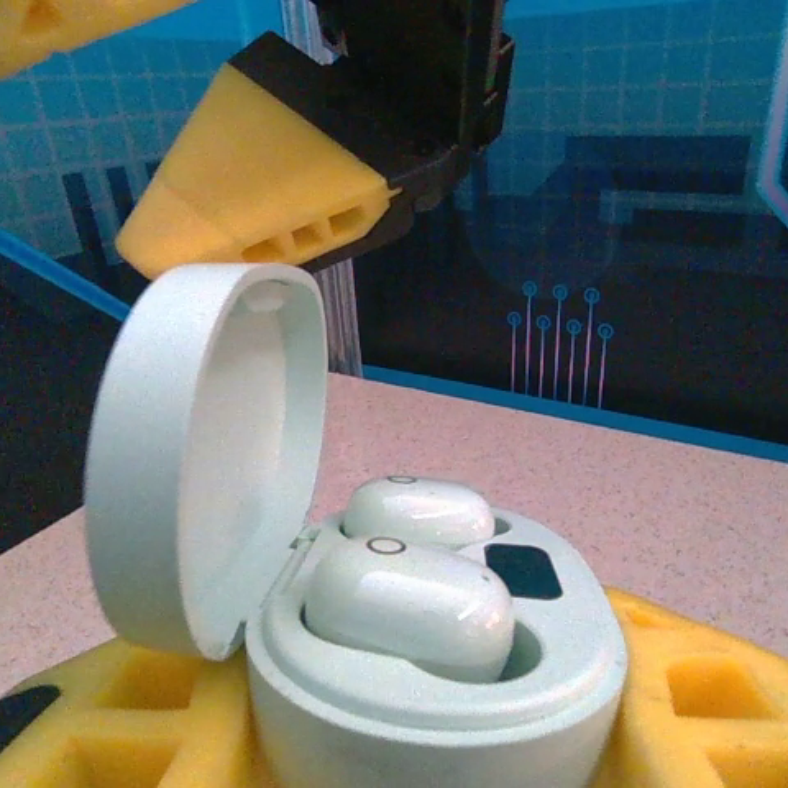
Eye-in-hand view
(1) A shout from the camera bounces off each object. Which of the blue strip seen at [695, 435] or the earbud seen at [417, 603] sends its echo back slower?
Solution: The blue strip
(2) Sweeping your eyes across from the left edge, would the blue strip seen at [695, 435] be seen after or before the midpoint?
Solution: After
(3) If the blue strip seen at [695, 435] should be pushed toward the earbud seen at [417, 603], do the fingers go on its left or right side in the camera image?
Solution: Right
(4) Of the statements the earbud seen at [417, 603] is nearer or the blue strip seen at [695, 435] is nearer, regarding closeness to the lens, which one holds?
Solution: The earbud is nearer
